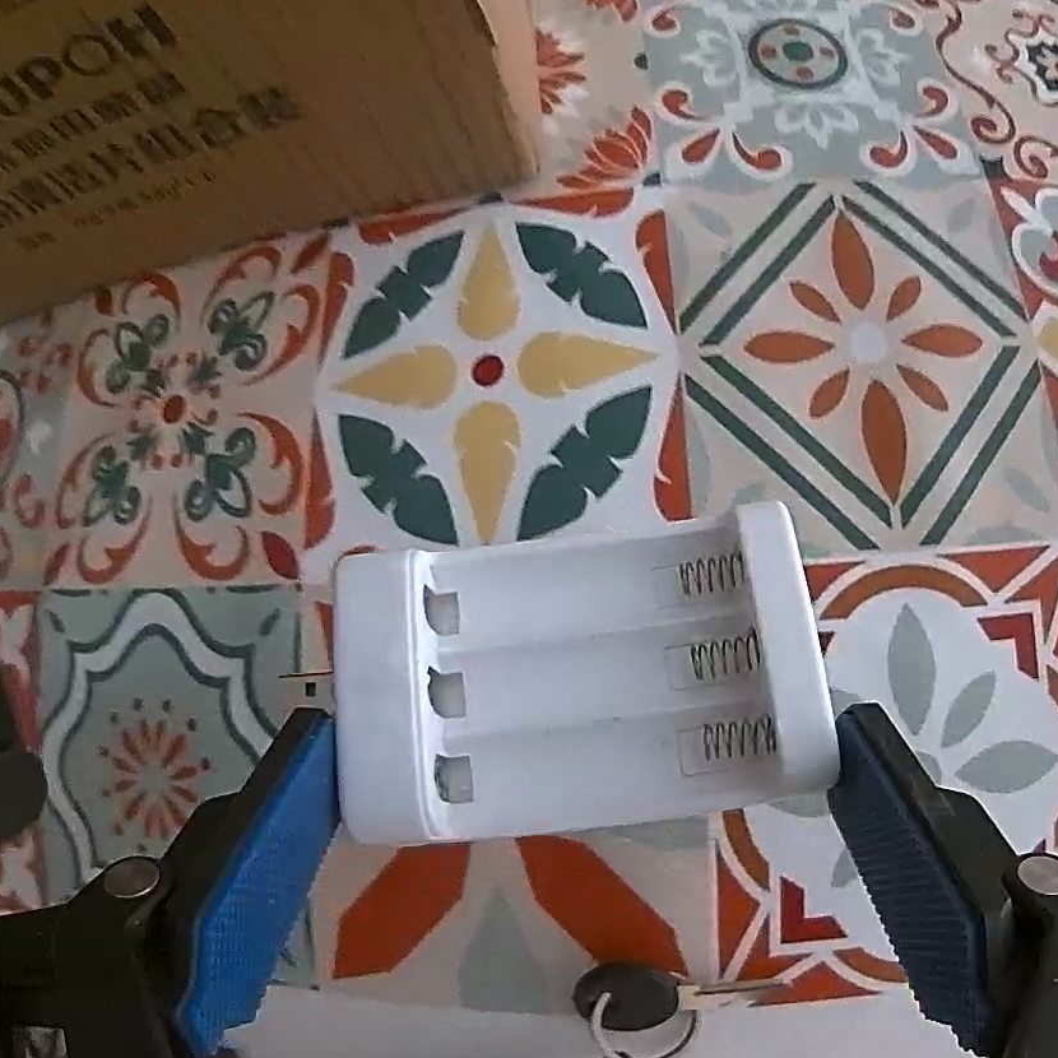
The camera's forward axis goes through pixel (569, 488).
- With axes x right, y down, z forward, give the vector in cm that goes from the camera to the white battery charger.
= (-0.1, 2.6, 11.7)
